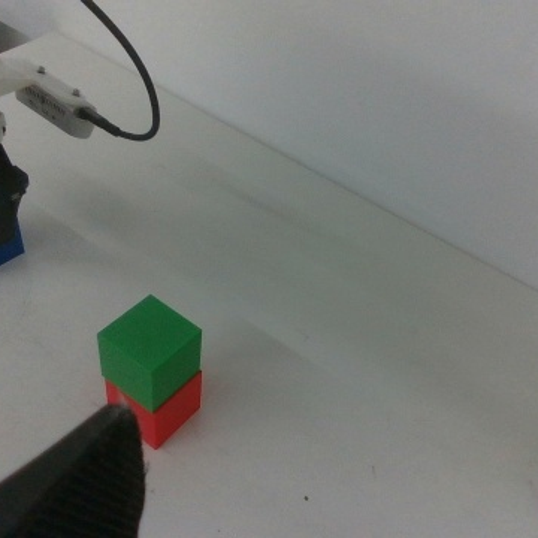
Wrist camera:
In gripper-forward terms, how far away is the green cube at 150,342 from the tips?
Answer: 31.5 centimeters
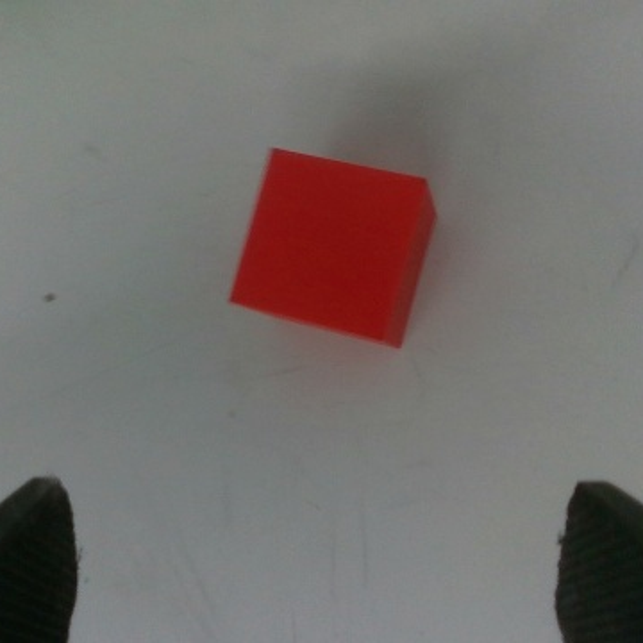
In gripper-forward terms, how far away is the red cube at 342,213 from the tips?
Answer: 12.4 centimeters
